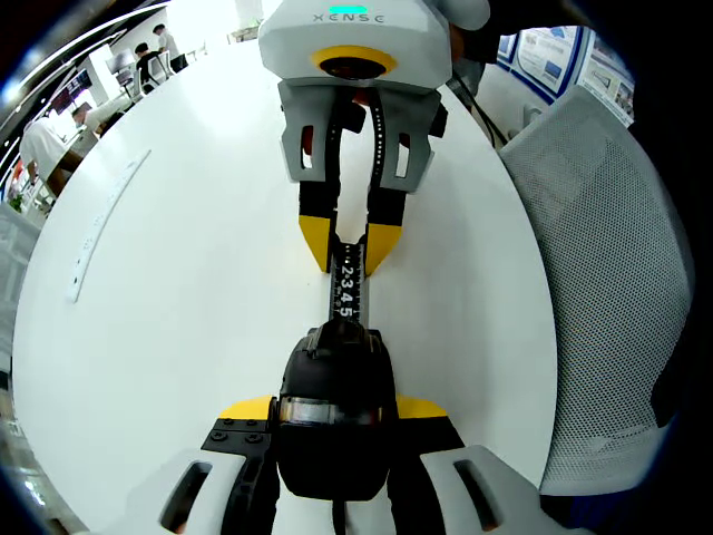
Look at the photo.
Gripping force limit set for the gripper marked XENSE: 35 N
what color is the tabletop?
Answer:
The tabletop is white.
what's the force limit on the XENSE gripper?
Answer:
35 N
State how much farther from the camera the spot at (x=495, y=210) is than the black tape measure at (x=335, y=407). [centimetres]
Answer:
approximately 13.4 centimeters
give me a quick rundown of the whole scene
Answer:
Two grippers with yellow-tipped fingers are working over a white table, one holding a black tape measure and the other at the end of its pulled-out tape. A white strip lies on the left of the table, and grey mesh fabric is on the right. A few people are in the room behind.
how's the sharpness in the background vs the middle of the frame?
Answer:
The background people and room are small and soft, while the middle of the frame is clear enough to read printed numbers.
